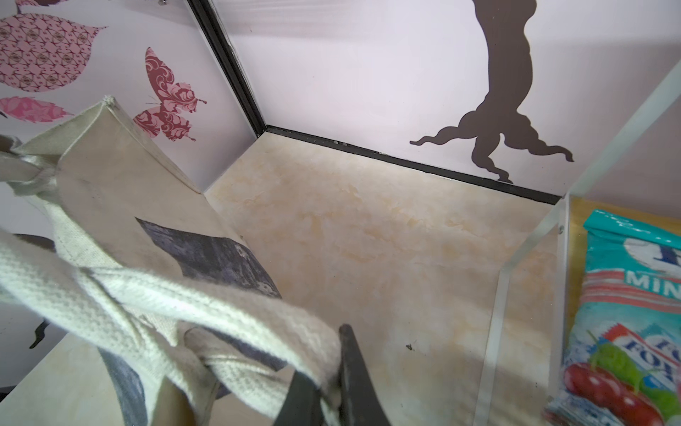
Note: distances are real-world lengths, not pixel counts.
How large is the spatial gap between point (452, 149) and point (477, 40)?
0.18 metres

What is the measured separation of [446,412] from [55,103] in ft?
2.33

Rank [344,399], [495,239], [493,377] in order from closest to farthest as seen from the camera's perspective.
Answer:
1. [344,399]
2. [493,377]
3. [495,239]

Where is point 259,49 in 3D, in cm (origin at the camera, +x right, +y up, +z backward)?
(-16.4, 32.8, -54.8)

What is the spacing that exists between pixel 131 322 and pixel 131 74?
567 mm

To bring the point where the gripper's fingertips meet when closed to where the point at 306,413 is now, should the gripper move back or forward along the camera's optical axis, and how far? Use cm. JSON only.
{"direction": "back", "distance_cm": 3.7}

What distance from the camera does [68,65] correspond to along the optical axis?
396 mm

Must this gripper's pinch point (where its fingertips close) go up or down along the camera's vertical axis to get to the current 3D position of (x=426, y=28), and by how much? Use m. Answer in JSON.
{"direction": "up", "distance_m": 0.294}

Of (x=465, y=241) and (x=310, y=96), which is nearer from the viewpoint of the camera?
(x=465, y=241)

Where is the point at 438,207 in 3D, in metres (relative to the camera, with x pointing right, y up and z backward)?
(0.193, -0.008, -0.428)

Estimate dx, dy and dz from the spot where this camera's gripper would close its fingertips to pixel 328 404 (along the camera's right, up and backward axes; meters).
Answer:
(0.000, -0.002, 0.028)

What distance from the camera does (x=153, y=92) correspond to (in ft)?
1.65

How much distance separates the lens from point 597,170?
19.3 centimetres

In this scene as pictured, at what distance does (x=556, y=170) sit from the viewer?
0.40 metres

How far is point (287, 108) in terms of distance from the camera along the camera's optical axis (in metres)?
0.63

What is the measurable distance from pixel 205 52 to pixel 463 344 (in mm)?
732

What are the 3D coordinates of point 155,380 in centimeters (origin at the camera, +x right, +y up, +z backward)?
(-6.4, -6.1, -8.7)

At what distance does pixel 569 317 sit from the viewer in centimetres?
16.2

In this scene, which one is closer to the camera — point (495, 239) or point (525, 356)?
point (525, 356)

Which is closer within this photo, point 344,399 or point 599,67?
point 344,399

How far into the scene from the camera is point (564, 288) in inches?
6.83

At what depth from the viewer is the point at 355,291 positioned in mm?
371

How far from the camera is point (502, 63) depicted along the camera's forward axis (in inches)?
13.41

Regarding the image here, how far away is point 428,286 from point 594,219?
20.7 cm

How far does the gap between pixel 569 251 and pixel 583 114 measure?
0.874 feet

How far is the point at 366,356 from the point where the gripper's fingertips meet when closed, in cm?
27.0

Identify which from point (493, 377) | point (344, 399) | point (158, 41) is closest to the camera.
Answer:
point (344, 399)
